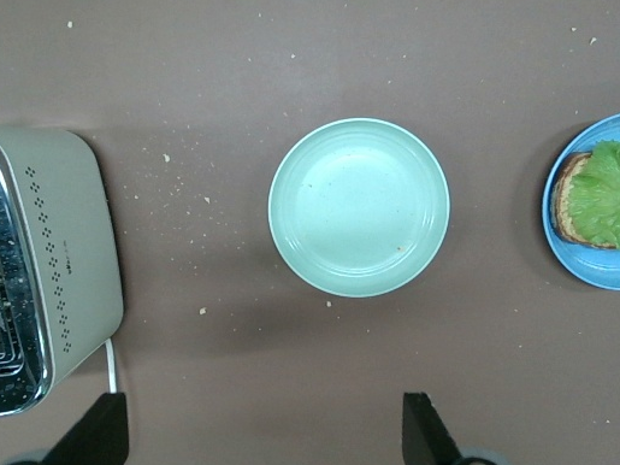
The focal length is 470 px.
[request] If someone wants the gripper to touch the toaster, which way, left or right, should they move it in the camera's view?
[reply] left
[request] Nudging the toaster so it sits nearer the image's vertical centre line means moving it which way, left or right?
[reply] right
